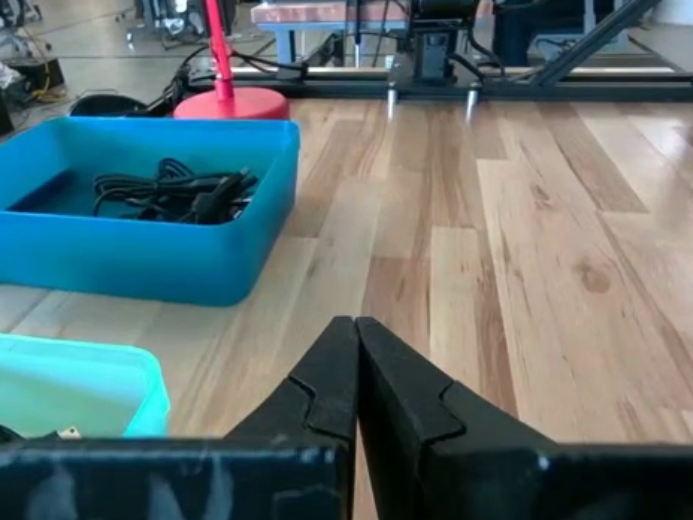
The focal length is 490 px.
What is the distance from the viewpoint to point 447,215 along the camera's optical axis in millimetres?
421

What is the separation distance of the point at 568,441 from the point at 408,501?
0.665 ft

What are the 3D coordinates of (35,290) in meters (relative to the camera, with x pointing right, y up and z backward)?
(-0.229, -0.022, -0.337)

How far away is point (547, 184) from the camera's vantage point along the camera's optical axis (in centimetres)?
46.7

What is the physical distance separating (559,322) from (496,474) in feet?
0.956

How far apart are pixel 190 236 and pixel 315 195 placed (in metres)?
0.194

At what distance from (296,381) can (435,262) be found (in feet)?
0.980

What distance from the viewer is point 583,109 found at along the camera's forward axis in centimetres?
64.9

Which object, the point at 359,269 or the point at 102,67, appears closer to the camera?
the point at 359,269

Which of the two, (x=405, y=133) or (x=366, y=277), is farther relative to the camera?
(x=405, y=133)

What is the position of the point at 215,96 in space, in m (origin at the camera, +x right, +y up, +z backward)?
(-0.174, 0.217, -0.630)

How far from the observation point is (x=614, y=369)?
27.6cm

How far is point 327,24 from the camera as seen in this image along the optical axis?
1.715 metres

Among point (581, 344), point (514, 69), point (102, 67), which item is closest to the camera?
point (581, 344)

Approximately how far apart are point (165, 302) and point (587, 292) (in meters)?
0.286

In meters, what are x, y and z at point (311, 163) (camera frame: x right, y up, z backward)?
(-0.039, 0.103, -0.518)

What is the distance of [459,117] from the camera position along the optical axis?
63.2cm

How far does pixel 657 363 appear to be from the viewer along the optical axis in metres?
0.280

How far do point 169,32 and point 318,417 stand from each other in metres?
6.504

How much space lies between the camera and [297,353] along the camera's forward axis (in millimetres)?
286

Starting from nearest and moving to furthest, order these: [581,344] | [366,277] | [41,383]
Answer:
[41,383]
[581,344]
[366,277]

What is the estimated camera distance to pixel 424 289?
337mm

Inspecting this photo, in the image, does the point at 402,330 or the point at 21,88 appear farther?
the point at 21,88
